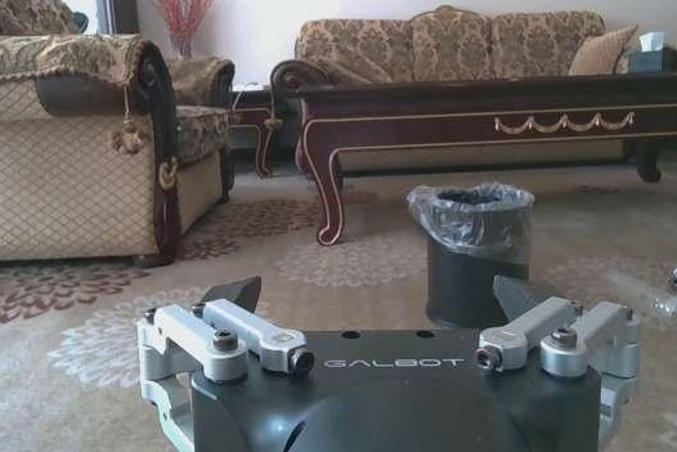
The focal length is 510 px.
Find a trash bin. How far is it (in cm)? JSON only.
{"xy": [479, 227], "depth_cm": 97.9}
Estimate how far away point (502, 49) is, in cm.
334.1
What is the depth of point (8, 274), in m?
1.472
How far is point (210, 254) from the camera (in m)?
1.608
